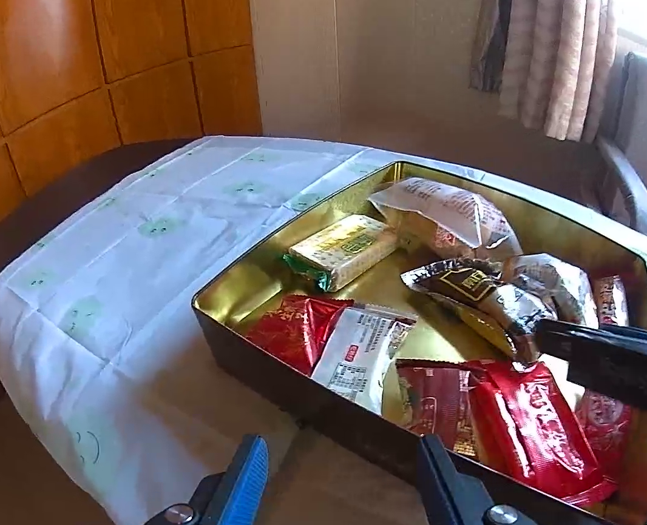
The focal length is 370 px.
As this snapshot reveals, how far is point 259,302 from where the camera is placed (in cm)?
27.2

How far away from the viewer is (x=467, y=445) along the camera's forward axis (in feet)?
0.531

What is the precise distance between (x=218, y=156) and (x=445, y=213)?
45.9 cm

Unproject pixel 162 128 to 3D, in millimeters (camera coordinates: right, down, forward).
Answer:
(-592, -527, 1250)

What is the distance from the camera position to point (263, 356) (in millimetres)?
182

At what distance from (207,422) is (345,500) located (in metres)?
0.095

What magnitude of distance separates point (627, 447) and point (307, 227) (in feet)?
0.909

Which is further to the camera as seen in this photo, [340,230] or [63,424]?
[340,230]

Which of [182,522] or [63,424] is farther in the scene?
[63,424]

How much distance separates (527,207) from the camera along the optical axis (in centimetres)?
32.2

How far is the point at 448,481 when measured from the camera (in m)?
0.077

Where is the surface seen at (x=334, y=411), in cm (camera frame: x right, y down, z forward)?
(0.5, 7.1, 16.7)

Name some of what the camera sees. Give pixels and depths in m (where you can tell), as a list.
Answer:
- white packet [360, 350]: 0.220 m
- yellow biscuit packet [342, 250]: 0.290 m
- large clear bag [445, 211]
- white cloth [118, 259]: 0.373 m
- gold-lined tin box [227, 308]: 0.248 m
- chair [633, 193]: 0.552 m

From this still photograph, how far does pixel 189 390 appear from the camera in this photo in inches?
8.74

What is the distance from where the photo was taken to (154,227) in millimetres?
423

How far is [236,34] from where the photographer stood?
1399mm

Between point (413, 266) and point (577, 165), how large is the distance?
121.0 cm

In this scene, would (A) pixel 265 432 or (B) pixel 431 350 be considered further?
(B) pixel 431 350
